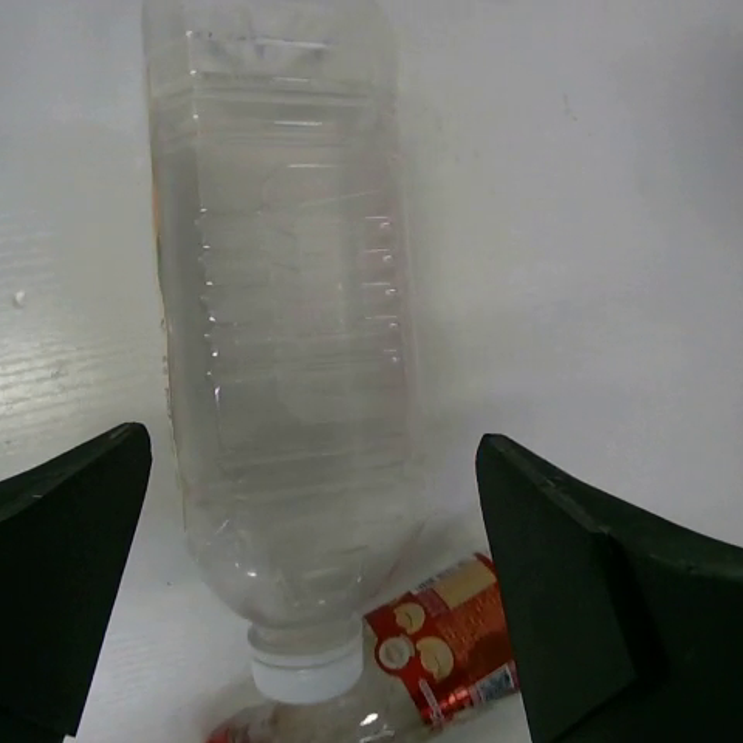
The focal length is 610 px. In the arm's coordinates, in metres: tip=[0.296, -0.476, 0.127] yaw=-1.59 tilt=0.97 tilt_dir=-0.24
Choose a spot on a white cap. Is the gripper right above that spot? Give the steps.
White cap: pixel (291, 680)
Where the gripper would land: (280, 439)
Gap right in the image ~ 0.009 m
Gap up in the image ~ -0.079 m
Image right, in the arm's axes = (cos(yaw), sin(yaw)) = (cos(-1.59), sin(-1.59)) = (-0.019, -1.000)
Image up, in the arm's axes = (-sin(yaw), cos(yaw)) = (1.000, -0.019)
Move = gap right * image right + gap up * image up = 0.009 * (-0.019, -1.000) + (-0.079) * (1.000, -0.019) = (-0.079, -0.007) m
Target = tip + move = (0.296, -0.476) + (-0.079, -0.007) = (0.217, -0.483) m
Length of the move = sqrt((-0.079)**2 + (-0.007)**2) = 0.079 m
Lined up (within 0.02 m)? 0.079 >= 0.02, so no
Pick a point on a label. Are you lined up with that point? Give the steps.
Label: pixel (443, 638)
Where the gripper would land: (280, 439)
Gap right in the image ~ 0.068 m
Gap up in the image ~ -0.075 m
Image right, in the arm's axes = (cos(yaw), sin(yaw)) = (cos(-1.59), sin(-1.59)) = (-0.019, -1.000)
Image up, in the arm's axes = (-sin(yaw), cos(yaw)) = (1.000, -0.019)
Move = gap right * image right + gap up * image up = 0.068 * (-0.019, -1.000) + (-0.075) * (1.000, -0.019) = (-0.076, -0.067) m
Target = tip + move = (0.296, -0.476) + (-0.076, -0.067) = (0.220, -0.543) m
Length of the move = sqrt((-0.076)**2 + (-0.067)**2) = 0.101 m
Lined up (within 0.02 m)? 0.101 >= 0.02, so no
